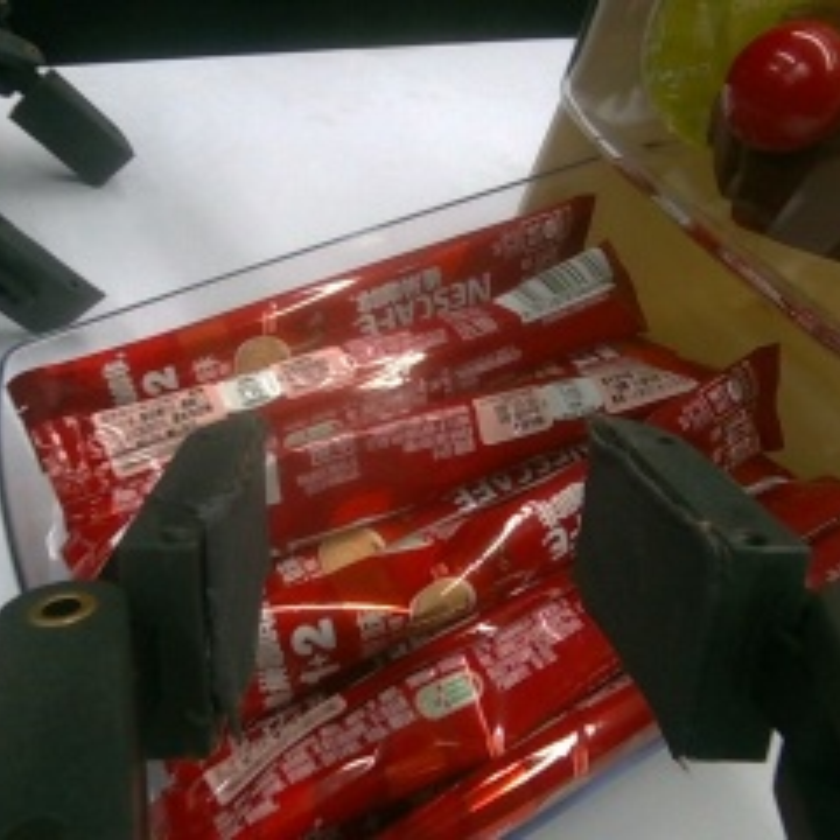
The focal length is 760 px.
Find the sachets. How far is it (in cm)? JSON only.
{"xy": [404, 369], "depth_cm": 16.6}
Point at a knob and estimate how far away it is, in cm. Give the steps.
Location: (785, 78)
Endpoints: (749, 44), (831, 126)
Apparent span = sqrt((831 - 749)^2 + (126 - 44)^2) = 116 px
Real span: about 1.7 cm
Distance from the camera = focal length * real span / apparent span = 760 * 1.7 / 116 = 11.1 cm
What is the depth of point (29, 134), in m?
0.277
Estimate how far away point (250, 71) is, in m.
0.376
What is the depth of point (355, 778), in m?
0.113
